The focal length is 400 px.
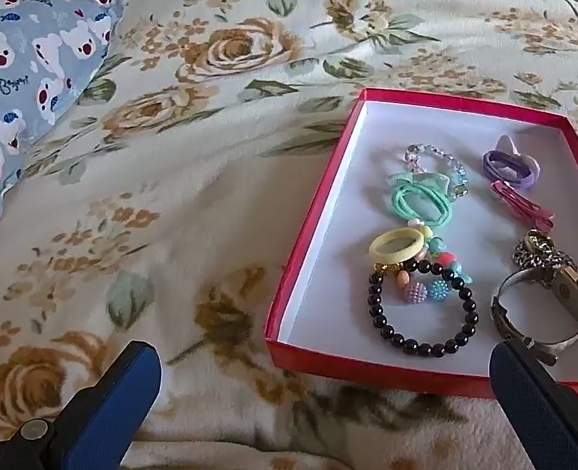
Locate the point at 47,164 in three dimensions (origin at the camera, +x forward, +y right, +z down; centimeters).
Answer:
(47.0, -32.9, -9.3)

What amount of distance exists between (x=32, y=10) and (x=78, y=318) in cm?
50.0

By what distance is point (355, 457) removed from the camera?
18.7 centimetres

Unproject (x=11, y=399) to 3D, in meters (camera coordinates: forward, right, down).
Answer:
(0.235, -0.215, 0.125)

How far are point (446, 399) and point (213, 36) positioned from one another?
1.874 ft

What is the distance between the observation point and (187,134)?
0.44 metres

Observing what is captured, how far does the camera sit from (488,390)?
6.43 inches

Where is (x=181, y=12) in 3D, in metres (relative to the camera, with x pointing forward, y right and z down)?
(0.553, -0.177, -0.348)

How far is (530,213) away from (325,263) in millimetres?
153

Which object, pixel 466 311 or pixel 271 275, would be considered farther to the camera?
pixel 271 275

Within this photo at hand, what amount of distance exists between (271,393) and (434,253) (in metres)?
0.13

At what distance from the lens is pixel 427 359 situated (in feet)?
0.65

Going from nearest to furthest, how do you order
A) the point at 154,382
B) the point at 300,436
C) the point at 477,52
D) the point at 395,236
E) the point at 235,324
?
the point at 154,382
the point at 300,436
the point at 235,324
the point at 395,236
the point at 477,52

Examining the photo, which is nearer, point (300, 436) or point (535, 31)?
point (300, 436)

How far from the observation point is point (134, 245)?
326mm

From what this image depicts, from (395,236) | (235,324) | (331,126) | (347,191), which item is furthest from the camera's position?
(331,126)

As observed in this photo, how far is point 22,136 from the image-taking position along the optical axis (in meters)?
0.45

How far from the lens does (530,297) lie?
0.21 meters

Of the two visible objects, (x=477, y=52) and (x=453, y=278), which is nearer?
(x=453, y=278)

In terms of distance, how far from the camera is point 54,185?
42.4 centimetres

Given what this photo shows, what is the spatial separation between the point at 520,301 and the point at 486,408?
0.239ft

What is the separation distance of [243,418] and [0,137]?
0.44 metres

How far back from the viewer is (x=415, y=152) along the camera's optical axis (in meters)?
0.32
